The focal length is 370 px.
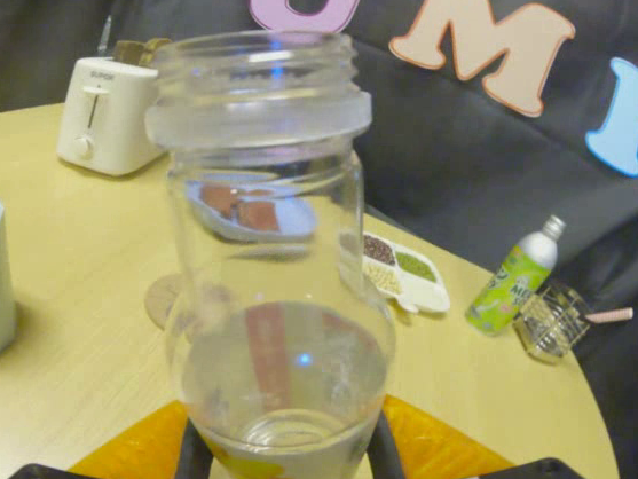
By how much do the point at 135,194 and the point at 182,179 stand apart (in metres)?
0.426

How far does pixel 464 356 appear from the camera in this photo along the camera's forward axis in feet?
1.286

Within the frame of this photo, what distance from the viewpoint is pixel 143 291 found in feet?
0.968

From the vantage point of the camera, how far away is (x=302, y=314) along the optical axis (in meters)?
0.081

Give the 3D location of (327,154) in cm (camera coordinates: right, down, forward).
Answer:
(0.2, -1.8, 6.9)

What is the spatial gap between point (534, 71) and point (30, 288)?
90.9 cm

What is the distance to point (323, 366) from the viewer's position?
84 millimetres

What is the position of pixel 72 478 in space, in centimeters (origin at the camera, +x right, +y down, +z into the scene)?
(-6.1, 6.9, 5.9)

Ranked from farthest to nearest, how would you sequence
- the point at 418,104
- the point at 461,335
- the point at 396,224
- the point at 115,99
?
the point at 396,224
the point at 418,104
the point at 461,335
the point at 115,99

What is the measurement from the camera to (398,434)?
0.350 ft

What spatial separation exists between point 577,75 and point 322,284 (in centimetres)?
87.2

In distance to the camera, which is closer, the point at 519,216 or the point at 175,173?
the point at 175,173

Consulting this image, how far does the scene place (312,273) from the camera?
3.08 inches

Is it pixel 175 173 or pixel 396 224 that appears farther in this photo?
pixel 396 224

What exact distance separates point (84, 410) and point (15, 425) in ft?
0.168

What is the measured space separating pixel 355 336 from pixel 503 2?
0.862m

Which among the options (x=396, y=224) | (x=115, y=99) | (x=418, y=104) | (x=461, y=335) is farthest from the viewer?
(x=396, y=224)

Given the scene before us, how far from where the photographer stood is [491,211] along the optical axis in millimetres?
762

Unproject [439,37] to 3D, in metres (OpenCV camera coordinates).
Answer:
(0.254, -0.476, 0.636)

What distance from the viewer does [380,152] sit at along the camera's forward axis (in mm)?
769

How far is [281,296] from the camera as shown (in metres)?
0.078

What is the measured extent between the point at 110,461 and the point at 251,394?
0.055 meters

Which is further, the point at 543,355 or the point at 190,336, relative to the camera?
the point at 543,355
